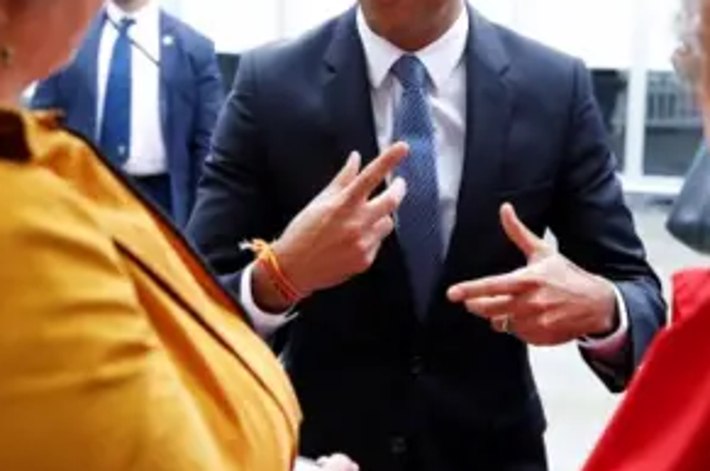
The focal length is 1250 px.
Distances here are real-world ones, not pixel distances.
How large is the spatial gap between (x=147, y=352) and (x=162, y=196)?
12.9ft

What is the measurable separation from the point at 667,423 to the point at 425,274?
3.26 ft

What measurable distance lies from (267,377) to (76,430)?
295 mm

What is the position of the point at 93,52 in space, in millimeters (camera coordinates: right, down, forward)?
(-990, -697, 4769)

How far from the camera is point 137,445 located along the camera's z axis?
88cm

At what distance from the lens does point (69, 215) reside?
0.91 meters

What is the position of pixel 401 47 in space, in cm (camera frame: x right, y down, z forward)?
(8, -31, 202)

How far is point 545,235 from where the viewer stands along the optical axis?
2095 mm

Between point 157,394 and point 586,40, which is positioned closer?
point 157,394

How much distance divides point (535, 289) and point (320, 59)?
1.88 feet

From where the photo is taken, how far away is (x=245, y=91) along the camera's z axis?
2044mm

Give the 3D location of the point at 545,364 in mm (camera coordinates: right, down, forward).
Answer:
(841, 570, 5486)

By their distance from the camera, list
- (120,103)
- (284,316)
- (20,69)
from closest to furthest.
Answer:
(20,69) < (284,316) < (120,103)

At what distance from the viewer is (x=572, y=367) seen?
17.9 feet

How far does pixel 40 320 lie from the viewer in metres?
0.86

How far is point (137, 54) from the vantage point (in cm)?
486

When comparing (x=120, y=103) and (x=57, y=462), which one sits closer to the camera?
(x=57, y=462)

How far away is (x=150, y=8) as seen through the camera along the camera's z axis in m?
5.01

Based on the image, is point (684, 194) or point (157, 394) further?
point (684, 194)

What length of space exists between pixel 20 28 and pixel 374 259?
93 centimetres

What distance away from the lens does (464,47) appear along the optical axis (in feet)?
6.72

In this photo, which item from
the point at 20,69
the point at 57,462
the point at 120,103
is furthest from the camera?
the point at 120,103

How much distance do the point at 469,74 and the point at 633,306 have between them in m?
0.46
